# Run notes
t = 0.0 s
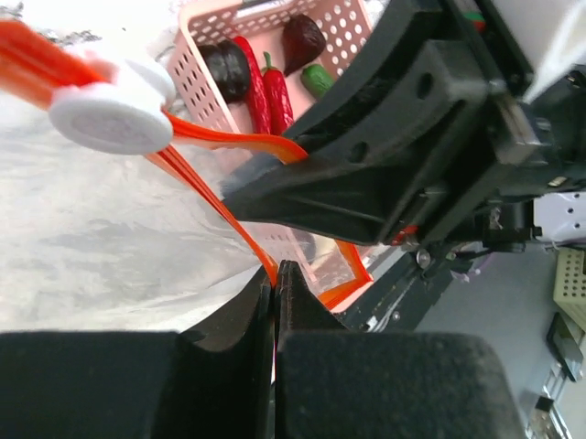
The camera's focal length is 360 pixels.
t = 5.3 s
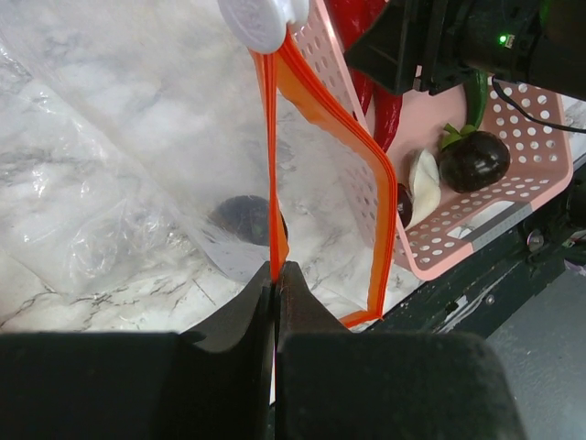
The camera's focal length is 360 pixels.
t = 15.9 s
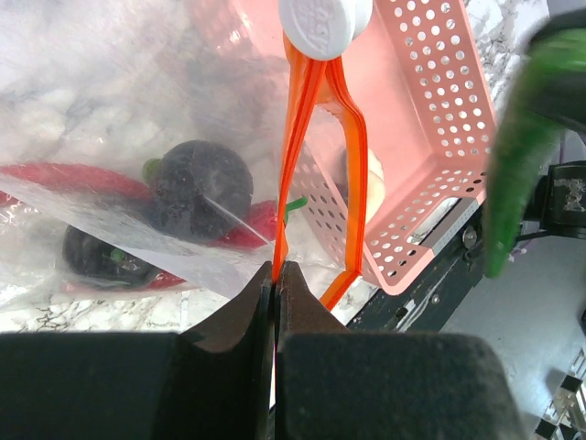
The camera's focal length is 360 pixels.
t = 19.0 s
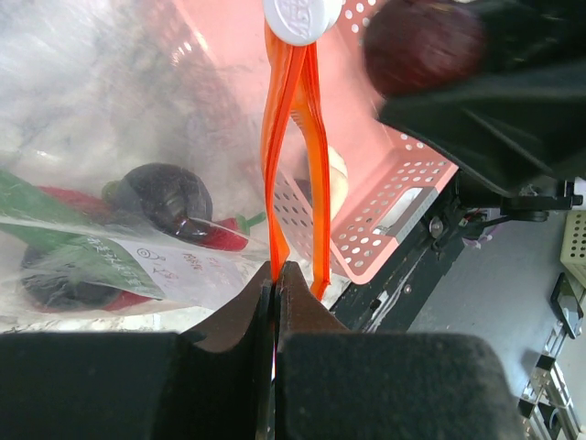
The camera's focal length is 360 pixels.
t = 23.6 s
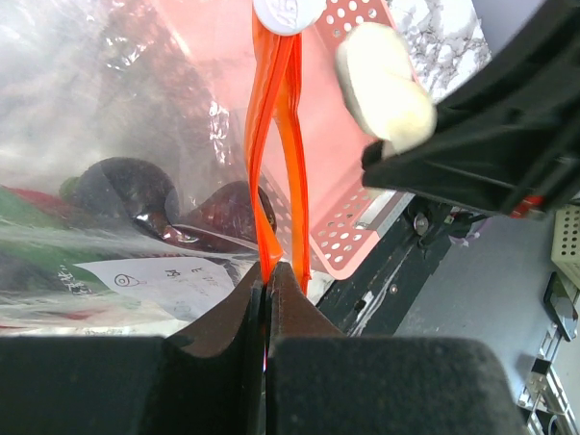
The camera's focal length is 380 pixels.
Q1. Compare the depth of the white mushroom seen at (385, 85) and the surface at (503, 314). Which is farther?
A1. I think the surface at (503, 314).

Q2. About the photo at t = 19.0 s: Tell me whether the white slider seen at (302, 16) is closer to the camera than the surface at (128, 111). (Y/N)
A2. Y

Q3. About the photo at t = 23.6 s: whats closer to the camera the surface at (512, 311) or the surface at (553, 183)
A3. The surface at (553, 183) is nearer the lens.

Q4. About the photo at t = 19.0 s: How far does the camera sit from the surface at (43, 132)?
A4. About 24.8 centimeters from the camera.

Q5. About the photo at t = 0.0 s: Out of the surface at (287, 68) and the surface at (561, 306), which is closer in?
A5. Pretty sure it's the surface at (287, 68).

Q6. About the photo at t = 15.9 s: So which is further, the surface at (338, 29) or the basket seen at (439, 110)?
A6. The basket seen at (439, 110), by depth.

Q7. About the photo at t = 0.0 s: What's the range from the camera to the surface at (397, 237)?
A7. 16.8 centimeters or so.

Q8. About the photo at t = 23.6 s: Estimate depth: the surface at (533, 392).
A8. Depth: 72.4 centimeters.

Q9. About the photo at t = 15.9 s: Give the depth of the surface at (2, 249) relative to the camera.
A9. I'd estimate 22.9 centimeters.

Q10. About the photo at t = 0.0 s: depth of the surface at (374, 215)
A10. It's 16.3 centimeters away.

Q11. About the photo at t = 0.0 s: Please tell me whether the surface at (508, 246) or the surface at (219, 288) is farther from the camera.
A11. I'd go with the surface at (508, 246).

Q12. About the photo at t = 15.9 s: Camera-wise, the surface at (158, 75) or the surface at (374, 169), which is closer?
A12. The surface at (158, 75), by the look of it.

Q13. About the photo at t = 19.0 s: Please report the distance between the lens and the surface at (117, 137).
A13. About 27.5 centimeters from the camera.

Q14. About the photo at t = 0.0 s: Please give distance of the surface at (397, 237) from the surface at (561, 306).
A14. Roughly 80.9 centimeters.

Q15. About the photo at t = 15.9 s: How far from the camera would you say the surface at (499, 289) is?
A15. Looks like 54.2 centimeters.

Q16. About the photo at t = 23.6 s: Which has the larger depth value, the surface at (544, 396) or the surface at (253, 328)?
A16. Farther: the surface at (544, 396)

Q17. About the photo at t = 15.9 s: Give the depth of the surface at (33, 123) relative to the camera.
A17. Roughly 23.1 centimeters from the viewpoint.

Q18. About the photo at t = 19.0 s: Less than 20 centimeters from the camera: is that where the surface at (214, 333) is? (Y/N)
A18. Y

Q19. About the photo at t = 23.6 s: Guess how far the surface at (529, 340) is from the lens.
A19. It's roughly 72.0 centimeters from the lens.

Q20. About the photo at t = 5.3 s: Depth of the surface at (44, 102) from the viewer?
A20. Its depth is about 25.3 centimeters.

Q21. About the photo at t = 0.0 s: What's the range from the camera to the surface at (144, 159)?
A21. 33.0 centimeters from the camera.

